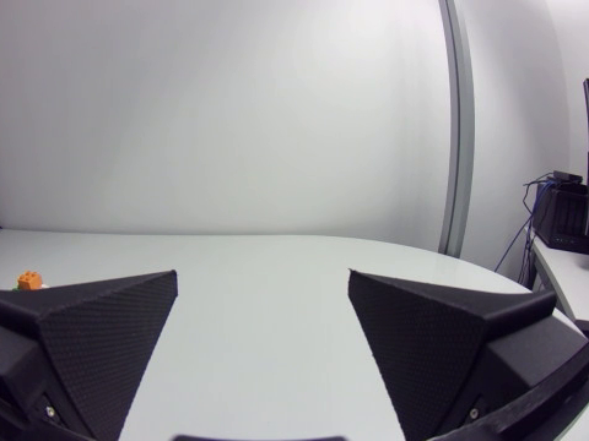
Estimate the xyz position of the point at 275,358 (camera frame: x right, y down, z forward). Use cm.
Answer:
(-2.0, 17.1, 31.6)

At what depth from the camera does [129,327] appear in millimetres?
67

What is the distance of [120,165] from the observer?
26.89 inches

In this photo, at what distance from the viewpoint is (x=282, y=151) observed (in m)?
0.758

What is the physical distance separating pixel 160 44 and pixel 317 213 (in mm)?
682

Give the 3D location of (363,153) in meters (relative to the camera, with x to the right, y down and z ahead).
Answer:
(0.209, -0.196, 0.800)

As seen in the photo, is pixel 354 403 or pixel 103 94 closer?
pixel 354 403

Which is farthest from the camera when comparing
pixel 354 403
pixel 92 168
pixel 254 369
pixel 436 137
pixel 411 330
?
pixel 436 137

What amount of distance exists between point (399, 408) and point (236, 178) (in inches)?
28.88

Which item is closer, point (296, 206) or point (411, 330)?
point (411, 330)

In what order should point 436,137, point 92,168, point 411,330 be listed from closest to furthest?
point 411,330 < point 92,168 < point 436,137

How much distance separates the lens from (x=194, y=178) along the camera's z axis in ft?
2.410

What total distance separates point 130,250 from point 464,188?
84.6 cm

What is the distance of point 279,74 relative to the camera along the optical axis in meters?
0.695

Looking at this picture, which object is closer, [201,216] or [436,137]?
[201,216]

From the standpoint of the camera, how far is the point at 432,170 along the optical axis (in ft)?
2.810

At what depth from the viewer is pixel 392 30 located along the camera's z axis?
0.703 meters

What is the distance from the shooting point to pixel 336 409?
237 millimetres

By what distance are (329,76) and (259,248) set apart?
51.5cm

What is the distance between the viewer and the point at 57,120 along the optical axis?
59.4cm

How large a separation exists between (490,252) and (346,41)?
1.018 metres

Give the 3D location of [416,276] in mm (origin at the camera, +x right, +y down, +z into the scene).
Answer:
(258, 118, 542)

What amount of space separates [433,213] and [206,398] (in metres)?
0.907
